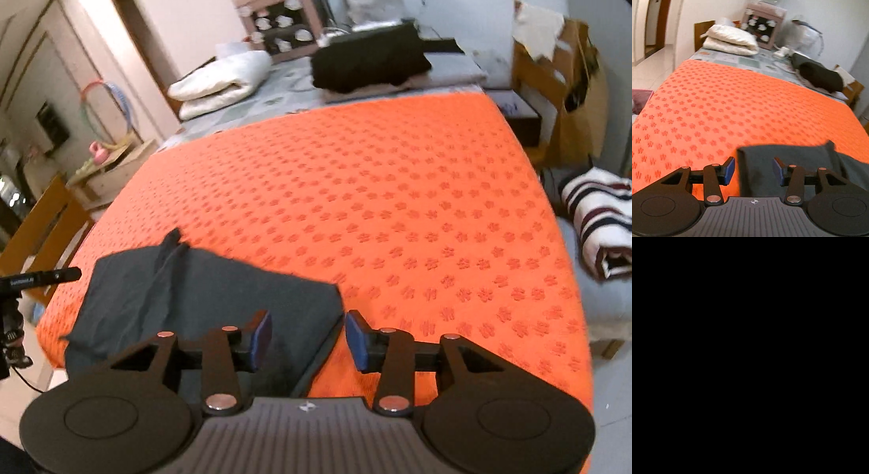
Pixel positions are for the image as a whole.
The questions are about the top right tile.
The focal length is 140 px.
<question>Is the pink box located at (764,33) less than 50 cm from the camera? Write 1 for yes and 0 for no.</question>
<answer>0</answer>
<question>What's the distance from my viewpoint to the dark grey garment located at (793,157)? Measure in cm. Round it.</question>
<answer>about 22 cm</answer>
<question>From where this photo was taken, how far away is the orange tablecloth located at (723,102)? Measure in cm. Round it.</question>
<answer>about 31 cm</answer>
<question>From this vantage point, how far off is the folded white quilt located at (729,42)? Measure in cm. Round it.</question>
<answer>about 56 cm</answer>
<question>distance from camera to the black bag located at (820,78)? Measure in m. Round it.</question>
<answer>about 0.52 m</answer>
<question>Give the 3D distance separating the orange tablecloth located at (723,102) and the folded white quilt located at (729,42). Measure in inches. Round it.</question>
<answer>about 16 in</answer>
